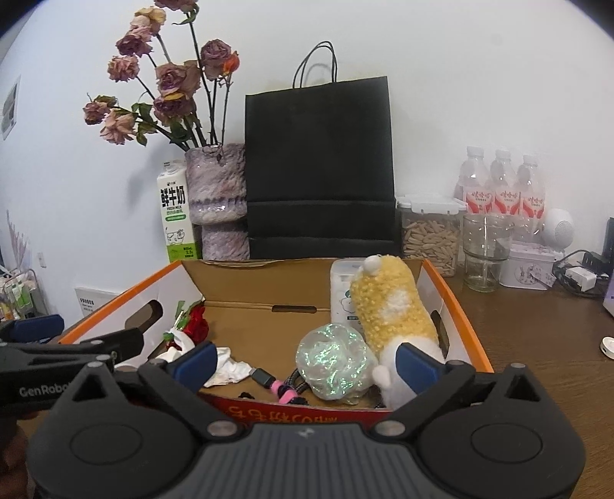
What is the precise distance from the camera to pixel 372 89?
1.181ft

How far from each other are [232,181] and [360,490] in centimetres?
52.7

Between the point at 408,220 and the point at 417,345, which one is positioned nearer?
the point at 417,345

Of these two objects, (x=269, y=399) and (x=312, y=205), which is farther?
(x=312, y=205)

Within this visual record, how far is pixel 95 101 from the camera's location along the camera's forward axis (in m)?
0.397

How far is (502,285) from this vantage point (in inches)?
15.69

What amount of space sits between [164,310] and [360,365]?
0.252m

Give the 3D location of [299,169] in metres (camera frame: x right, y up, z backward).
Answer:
(-0.014, 0.178, -0.451)

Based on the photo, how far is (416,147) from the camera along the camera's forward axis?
18.83 inches

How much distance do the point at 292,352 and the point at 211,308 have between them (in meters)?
0.161

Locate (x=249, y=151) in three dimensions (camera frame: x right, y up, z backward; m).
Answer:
(-0.103, 0.220, -0.460)

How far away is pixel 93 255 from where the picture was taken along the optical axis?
2.791 ft

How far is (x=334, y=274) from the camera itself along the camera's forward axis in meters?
0.272

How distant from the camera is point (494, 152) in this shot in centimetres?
43.1

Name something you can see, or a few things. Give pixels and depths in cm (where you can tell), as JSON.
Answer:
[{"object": "pink-tipped cable", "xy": [278, 387]}, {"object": "seed jar", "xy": [430, 237], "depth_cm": 43.0}, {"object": "yellow plush toy", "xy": [391, 310], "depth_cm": 20.5}, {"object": "iridescent clear ball", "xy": [334, 368]}, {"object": "glass", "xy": [486, 253]}]

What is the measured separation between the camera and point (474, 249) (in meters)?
0.403

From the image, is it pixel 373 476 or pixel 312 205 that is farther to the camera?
pixel 312 205

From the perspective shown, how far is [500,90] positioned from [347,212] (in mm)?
417
